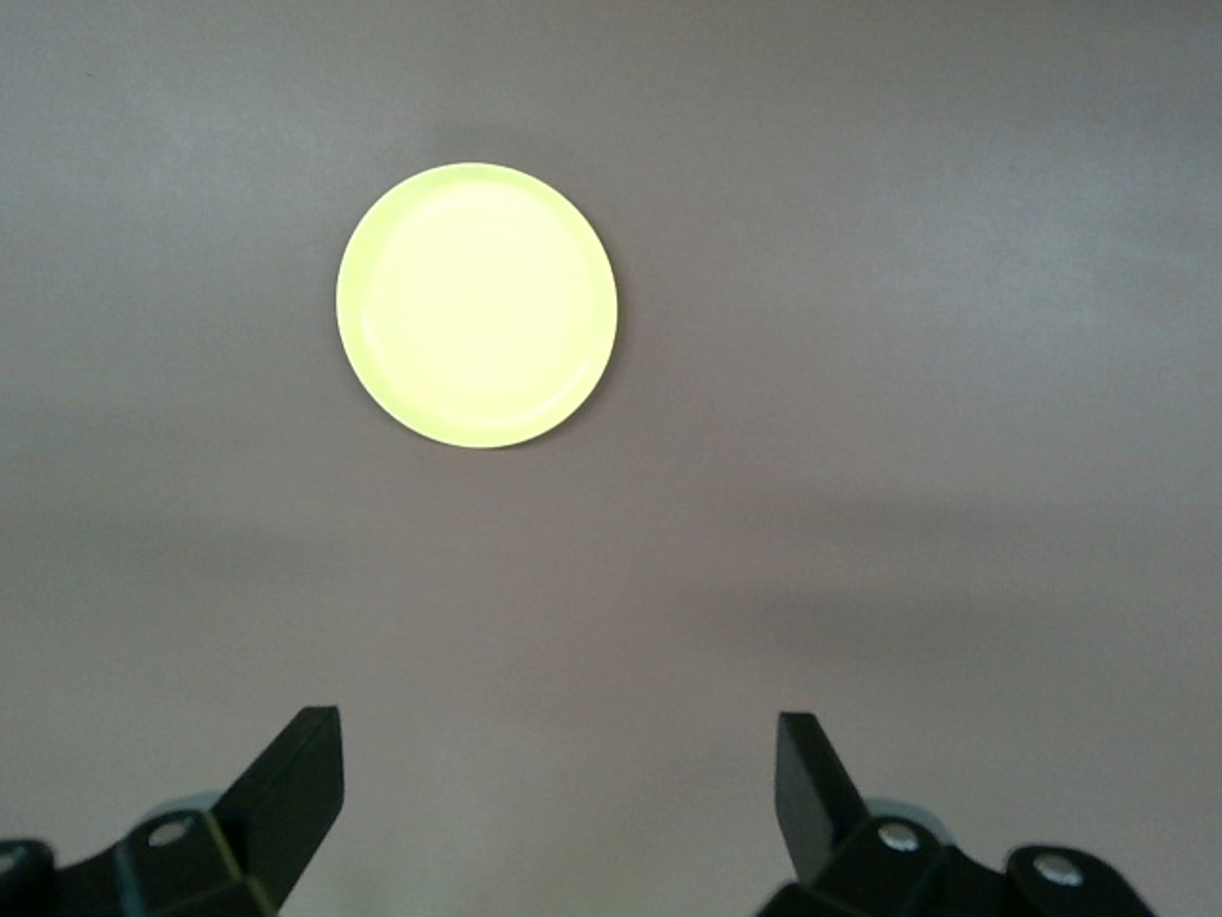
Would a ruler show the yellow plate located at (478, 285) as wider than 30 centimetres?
No
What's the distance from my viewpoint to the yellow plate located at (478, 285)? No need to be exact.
~50 centimetres
